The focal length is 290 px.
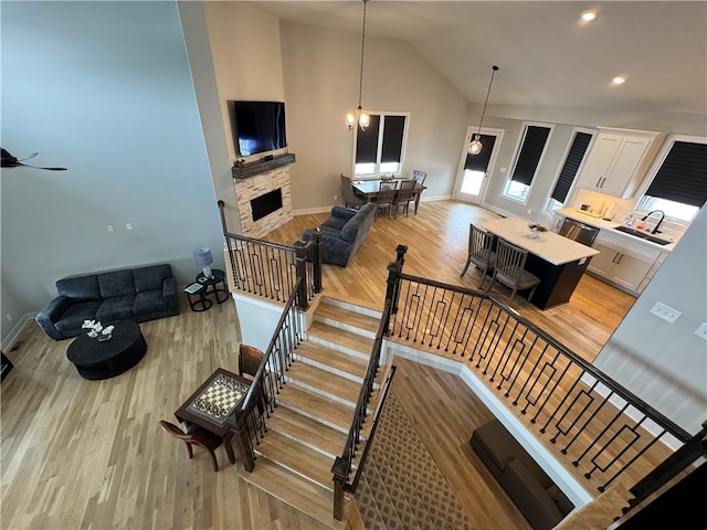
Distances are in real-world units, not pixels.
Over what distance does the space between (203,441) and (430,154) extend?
826cm

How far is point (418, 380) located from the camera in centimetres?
495

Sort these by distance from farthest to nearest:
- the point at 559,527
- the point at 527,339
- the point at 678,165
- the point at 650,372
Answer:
the point at 678,165 → the point at 527,339 → the point at 650,372 → the point at 559,527

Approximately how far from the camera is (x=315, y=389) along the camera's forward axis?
3.62m

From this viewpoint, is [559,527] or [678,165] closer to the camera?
[559,527]

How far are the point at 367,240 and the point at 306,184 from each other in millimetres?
2282

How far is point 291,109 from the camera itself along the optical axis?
6.27 meters

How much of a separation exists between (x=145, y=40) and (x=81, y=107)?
147 centimetres

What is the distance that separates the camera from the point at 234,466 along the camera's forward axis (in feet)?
11.8

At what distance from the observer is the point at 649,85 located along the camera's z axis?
4.30 metres

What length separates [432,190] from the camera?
29.0 feet

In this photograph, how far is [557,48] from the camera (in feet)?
14.6

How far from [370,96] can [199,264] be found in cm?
544

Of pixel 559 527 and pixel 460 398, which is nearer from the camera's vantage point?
pixel 559 527

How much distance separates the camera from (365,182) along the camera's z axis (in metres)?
7.45

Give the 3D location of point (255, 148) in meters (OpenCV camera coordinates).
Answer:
(-1.80, -2.14, 5.25)

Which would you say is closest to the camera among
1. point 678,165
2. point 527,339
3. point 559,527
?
point 559,527

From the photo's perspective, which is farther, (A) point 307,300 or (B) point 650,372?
(A) point 307,300

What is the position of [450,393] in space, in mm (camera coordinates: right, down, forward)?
(1621, 2158, 4789)

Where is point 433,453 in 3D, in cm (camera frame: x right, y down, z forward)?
(112, 263, 398)

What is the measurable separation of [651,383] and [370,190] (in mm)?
5634

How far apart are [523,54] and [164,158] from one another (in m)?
6.67

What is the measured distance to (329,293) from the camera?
429 cm
